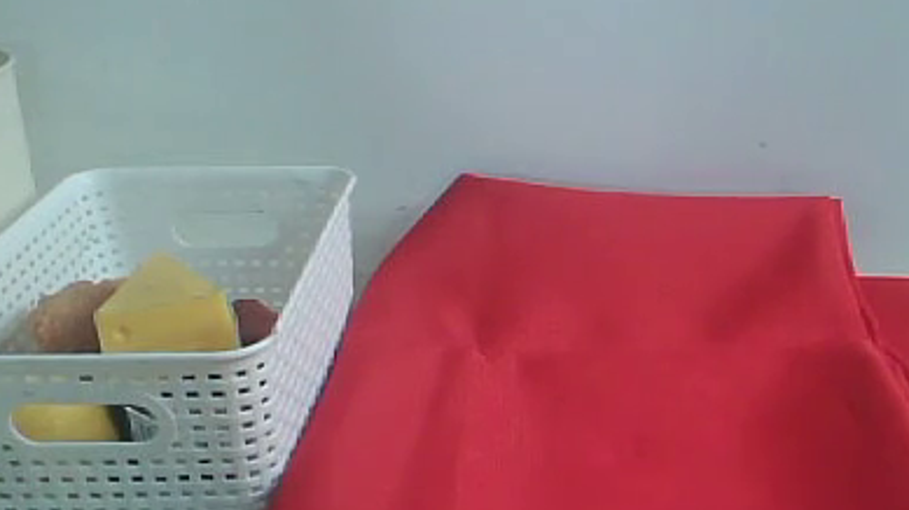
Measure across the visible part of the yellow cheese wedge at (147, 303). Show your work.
Actual size ≈ 4.8 cm
Edge pixels: (101, 305), (227, 302)
Size in the image = sqrt((227 - 101)^2 + (305 - 302)^2) = 126 px
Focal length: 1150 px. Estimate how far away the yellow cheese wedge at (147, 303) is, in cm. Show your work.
Distance from the camera = focal length * actual size / size in the image = 1150 * 4.8 / 126 = 43.8 cm
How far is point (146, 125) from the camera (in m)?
0.660
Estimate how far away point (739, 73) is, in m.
0.633
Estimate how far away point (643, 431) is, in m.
0.515
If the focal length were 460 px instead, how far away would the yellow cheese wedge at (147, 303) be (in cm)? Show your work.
Distance from the camera = focal length * actual size / size in the image = 460 * 4.8 / 126 = 17.5 cm
